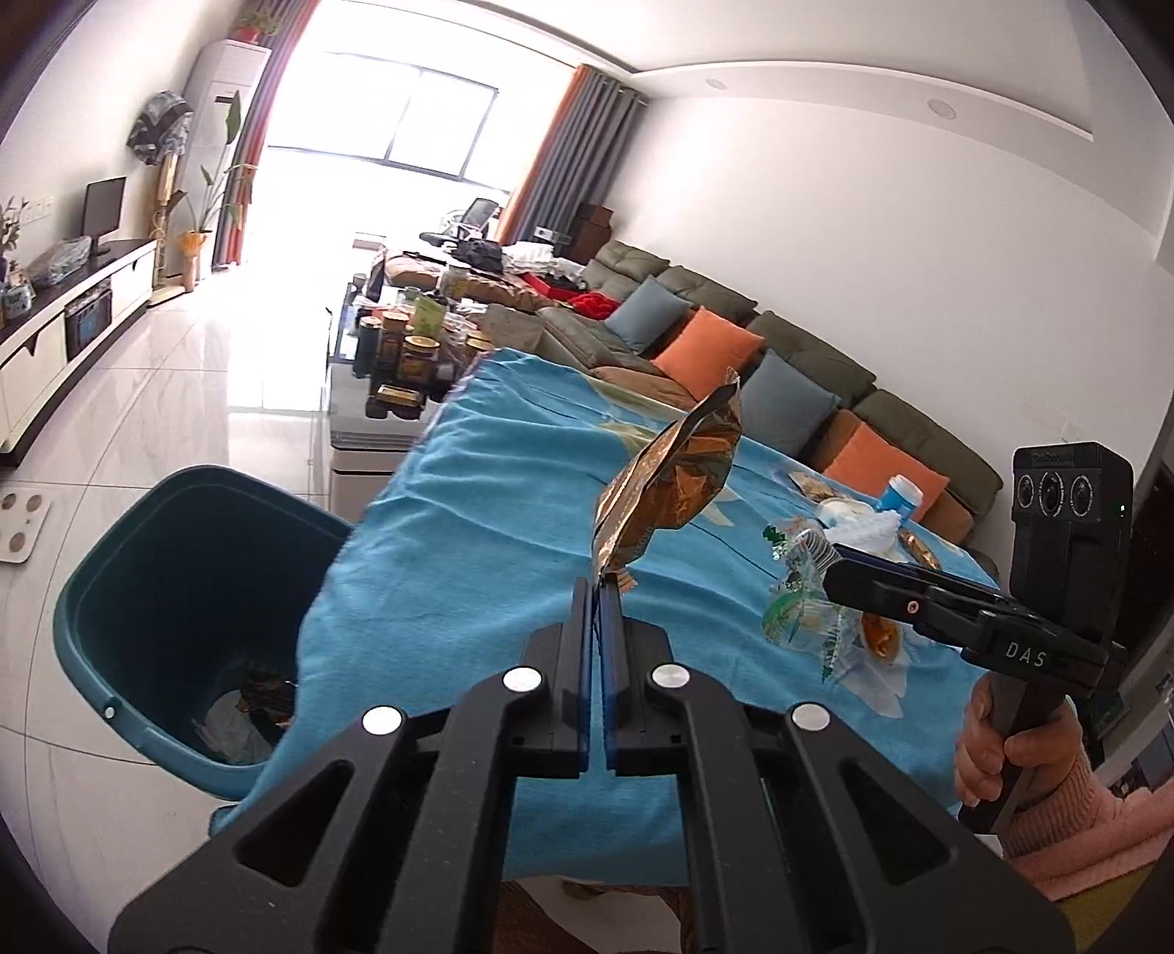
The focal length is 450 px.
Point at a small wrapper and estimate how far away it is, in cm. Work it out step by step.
Position in the image: (670, 481)
Endpoints: (593, 564), (740, 406)
Size in the image = √((740 − 593)² + (564 − 406)²) = 216 px
Physical size ≈ 6.1 cm
Distance = focal length × physical size / size in the image = 450 × 6.1 / 216 = 12.7 cm
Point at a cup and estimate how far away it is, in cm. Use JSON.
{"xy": [902, 494], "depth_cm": 50.3}
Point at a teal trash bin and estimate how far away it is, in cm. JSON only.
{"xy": [226, 551], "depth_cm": 24.7}
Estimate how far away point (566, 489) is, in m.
0.306
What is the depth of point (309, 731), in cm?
11.3
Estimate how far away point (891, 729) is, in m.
0.212
